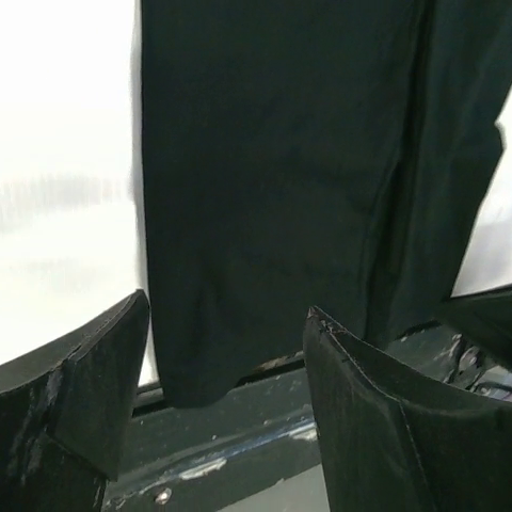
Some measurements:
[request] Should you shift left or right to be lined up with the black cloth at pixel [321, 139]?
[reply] right
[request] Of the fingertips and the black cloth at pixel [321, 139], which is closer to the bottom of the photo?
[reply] the fingertips
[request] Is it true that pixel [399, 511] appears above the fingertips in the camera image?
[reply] no
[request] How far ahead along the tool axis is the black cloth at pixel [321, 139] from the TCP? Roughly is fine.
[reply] 11 cm
